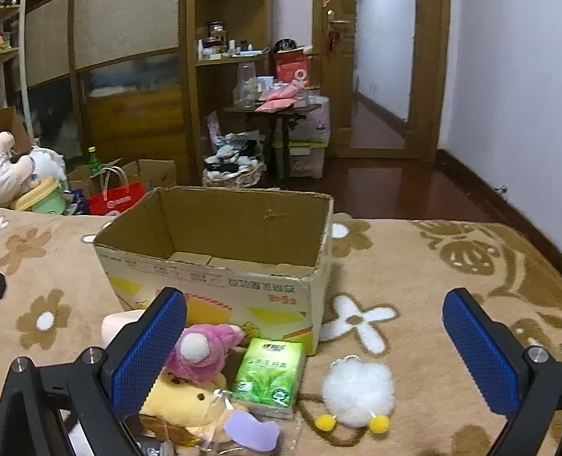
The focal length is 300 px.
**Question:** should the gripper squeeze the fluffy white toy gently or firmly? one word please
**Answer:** gently

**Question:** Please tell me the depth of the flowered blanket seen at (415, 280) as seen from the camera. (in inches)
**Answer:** Close to 14.1 inches.

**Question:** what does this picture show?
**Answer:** a robot gripper's view of an open cardboard box, some plush toys and a green pack on a flowery beige blanket in a cluttered room.

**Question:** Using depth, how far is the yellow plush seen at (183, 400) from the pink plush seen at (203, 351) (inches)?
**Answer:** Roughly 2.5 inches.

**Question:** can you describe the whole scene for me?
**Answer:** an open cardboard box sits on a beige blanket with a flower pattern, with soft toys and a green pack in front of it. two gripper fingers with blue pads reach in from the left and right. behind are wooden cabinets, a cluttered little table, a red bag and a door by a pale wall.

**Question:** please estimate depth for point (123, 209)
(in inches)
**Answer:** 40.3 inches from the camera.

